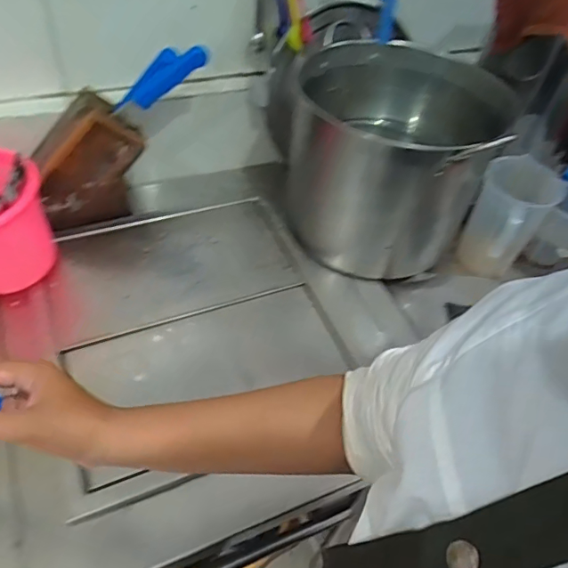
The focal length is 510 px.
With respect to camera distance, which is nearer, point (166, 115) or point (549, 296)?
point (549, 296)

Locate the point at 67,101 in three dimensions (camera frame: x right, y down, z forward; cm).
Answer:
(-33.6, -28.4, 79.0)

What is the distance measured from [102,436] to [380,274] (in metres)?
0.532

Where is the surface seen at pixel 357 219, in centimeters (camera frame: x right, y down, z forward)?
(10.7, -9.4, 74.6)

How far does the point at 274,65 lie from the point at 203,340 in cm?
48.5

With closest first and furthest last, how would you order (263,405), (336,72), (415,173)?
(263,405) < (415,173) < (336,72)

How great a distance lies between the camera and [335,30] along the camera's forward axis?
78.9cm

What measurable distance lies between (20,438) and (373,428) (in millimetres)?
249

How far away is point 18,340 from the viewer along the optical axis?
69.0 centimetres

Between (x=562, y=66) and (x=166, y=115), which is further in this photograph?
(x=166, y=115)

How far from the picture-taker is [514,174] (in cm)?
81.5

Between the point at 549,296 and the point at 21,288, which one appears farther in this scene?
the point at 21,288

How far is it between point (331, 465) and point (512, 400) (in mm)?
234

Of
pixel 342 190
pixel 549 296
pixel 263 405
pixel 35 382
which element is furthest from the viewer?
pixel 342 190

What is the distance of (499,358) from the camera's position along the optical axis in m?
0.239

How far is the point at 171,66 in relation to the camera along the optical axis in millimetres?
745

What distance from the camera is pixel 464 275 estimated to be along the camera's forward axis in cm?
87.3

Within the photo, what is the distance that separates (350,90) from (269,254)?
1.031ft

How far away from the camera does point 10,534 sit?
1.803 feet

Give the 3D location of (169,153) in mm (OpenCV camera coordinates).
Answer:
(-204, -232, 909)

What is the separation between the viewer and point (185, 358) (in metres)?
0.691

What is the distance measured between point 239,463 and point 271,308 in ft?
1.125

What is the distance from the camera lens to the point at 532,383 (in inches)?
8.75
